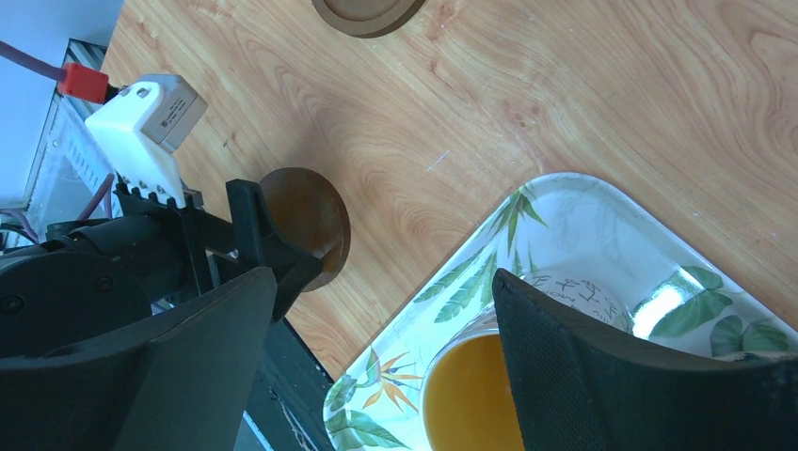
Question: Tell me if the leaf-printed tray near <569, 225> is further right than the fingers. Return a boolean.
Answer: true

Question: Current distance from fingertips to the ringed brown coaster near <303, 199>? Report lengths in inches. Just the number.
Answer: 8.2

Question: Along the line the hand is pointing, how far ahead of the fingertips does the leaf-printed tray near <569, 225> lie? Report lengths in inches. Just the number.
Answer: 3.2

